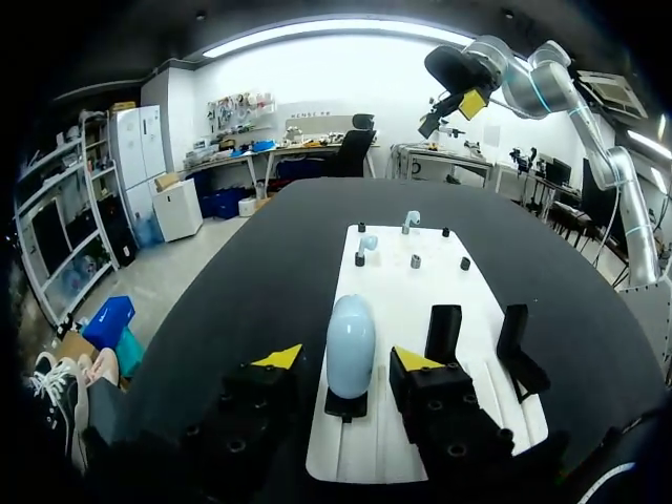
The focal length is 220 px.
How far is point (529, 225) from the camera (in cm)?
38.8
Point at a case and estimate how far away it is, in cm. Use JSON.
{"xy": [349, 344], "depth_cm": 9.3}
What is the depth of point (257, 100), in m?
2.266
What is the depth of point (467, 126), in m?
2.309
